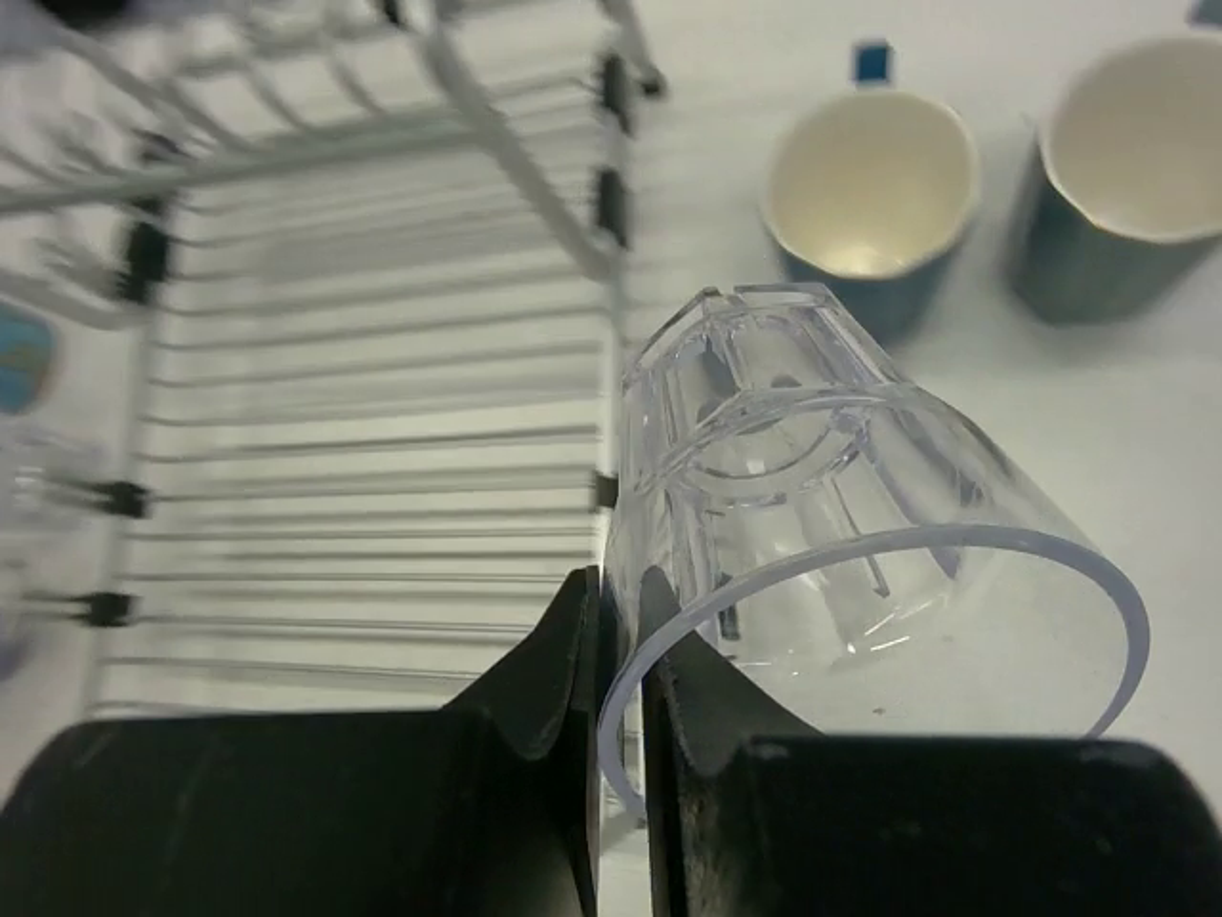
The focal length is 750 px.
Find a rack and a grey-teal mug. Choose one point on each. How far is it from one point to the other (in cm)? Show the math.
Rack: at (375, 304), depth ≈ 48.0 cm
Grey-teal mug: at (1117, 214), depth ≈ 26.2 cm
Gap across the image ≈ 33.4 cm
Depth gap = 48.0 - 26.2 = 21.8 cm
Straight-line distance = √(gap across the image² + depth gap²) = √(33.4² + 21.8²) = 39.9 cm
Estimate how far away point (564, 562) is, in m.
0.411
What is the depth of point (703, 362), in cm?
13.8
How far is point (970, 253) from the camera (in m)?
0.380
